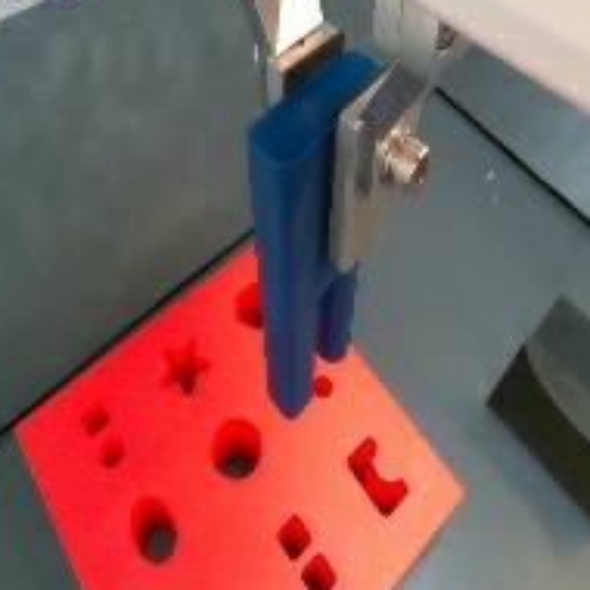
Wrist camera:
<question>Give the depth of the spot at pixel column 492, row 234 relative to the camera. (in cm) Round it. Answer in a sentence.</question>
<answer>It's roughly 53cm from the lens.</answer>
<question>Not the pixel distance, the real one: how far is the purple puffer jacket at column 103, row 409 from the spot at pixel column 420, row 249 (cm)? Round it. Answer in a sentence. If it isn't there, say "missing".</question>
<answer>missing</answer>
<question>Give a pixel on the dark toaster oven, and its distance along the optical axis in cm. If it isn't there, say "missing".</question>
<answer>missing</answer>
